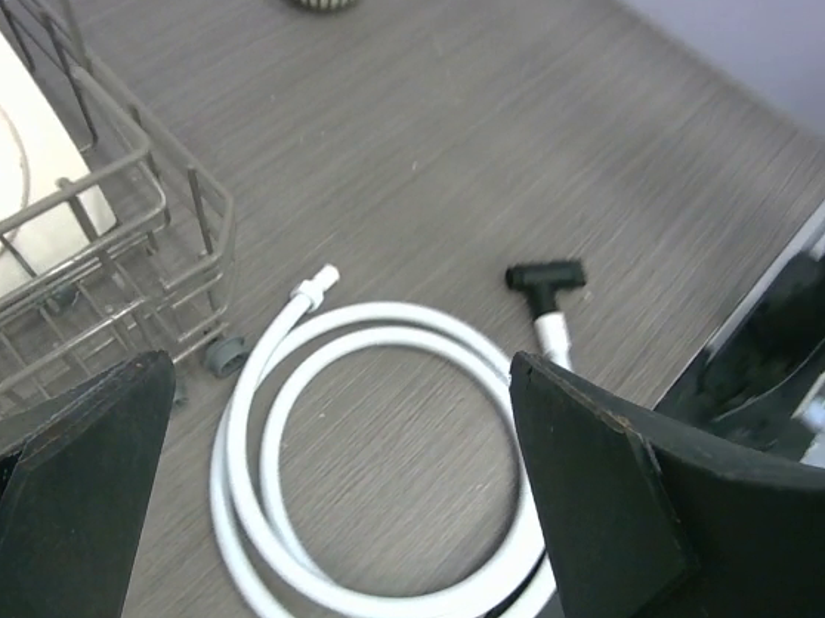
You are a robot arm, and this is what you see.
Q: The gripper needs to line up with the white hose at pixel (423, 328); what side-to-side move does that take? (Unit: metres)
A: right: 0.060 metres
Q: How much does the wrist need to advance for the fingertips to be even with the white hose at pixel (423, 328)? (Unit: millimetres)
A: 195 millimetres
